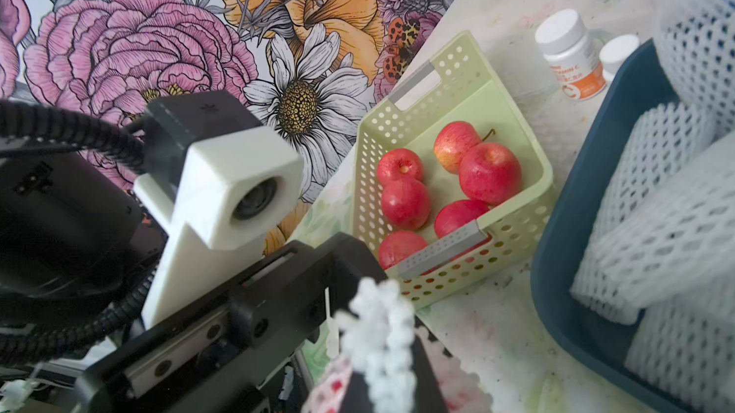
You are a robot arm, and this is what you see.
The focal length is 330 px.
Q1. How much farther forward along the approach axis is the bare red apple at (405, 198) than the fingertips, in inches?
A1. Approx. 10.2 inches.

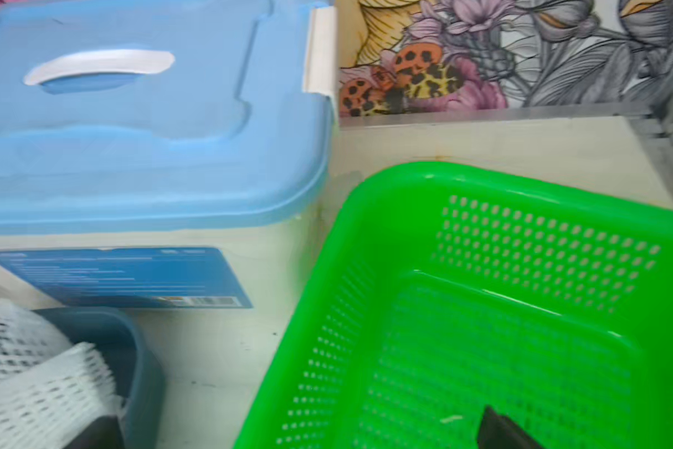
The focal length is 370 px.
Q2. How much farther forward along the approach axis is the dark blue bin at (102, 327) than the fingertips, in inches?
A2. Approx. 7.1 inches.

